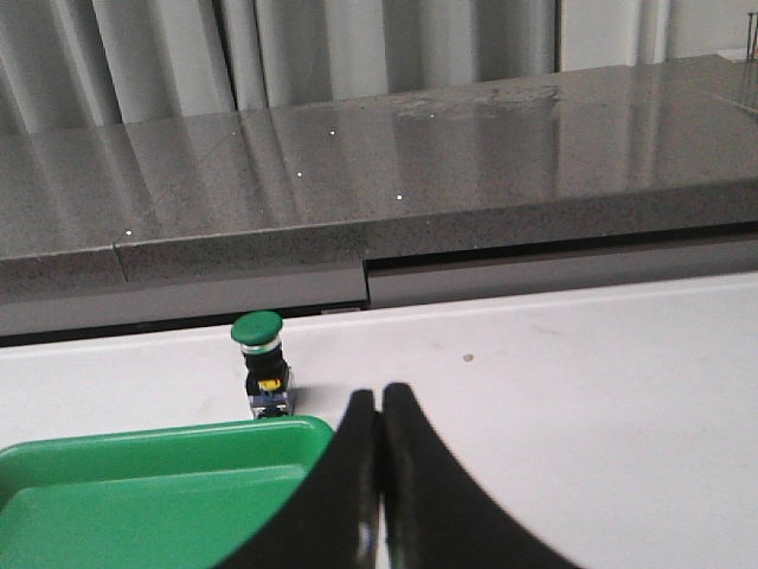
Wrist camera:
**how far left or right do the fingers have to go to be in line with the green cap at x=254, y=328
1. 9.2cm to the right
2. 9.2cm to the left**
2.

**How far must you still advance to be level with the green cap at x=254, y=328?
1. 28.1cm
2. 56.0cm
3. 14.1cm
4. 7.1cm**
1.

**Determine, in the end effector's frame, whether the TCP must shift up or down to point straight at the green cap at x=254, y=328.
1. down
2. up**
1.

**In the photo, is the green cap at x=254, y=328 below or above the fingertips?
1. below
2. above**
2.

